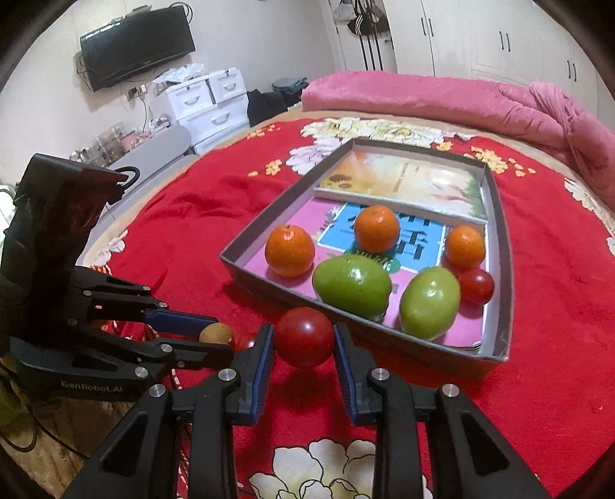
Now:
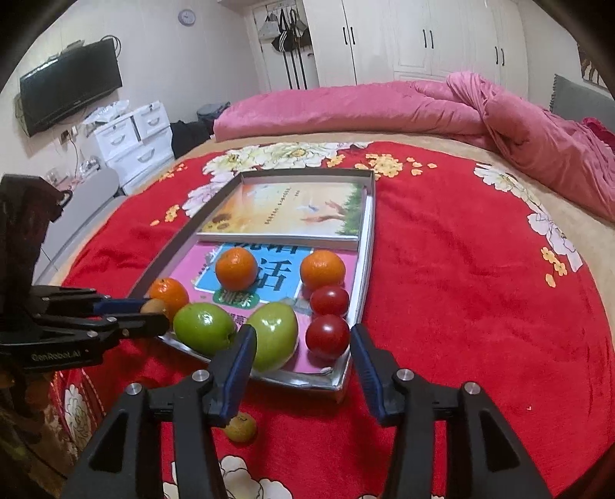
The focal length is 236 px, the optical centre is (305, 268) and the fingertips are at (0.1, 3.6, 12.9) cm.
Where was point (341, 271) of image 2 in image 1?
[484, 251]
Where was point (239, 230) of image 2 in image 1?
[366, 192]
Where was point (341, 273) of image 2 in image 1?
[484, 253]
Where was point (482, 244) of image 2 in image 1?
[578, 254]
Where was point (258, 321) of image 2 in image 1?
[425, 286]
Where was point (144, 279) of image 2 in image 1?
[255, 225]
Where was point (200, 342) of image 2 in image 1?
[354, 299]
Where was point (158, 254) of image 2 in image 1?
[271, 203]
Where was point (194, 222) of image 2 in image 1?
[310, 177]
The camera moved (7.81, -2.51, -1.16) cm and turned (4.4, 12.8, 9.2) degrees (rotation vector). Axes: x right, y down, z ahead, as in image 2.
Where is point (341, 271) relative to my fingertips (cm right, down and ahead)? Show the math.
Match in image 1: (484, 251)
Lens distortion: too large to triangulate
Estimated depth: about 19.5 cm
Right of the camera = (x - centre x) * depth / focal length = (341 - 305) * 19.5 / 236 = 3.0 cm
Down from the camera = (y - centre y) * depth / focal length = (271 - 268) * 19.5 / 236 = 0.2 cm
Offset = (right, down, depth) - fingertips = (3.0, 0.2, 19.5) - (0.1, 3.6, 12.9) = (2.9, -3.4, 6.6) cm
If I closed now, would that point be between the fingertips? no
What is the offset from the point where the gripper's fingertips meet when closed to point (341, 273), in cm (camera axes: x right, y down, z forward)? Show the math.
Match in image 1: (484, 253)
Lens distortion: too large to triangulate
Estimated depth: about 19.5 cm
Right of the camera = (x - centre x) * depth / focal length = (341 - 305) * 19.5 / 236 = 3.0 cm
Down from the camera = (y - centre y) * depth / focal length = (273 - 268) * 19.5 / 236 = 0.4 cm
Offset = (right, down, depth) - fingertips = (3.0, 0.4, 19.5) - (0.1, 3.6, 12.9) = (2.9, -3.2, 6.6) cm
If I closed now, would that point be between the fingertips? no
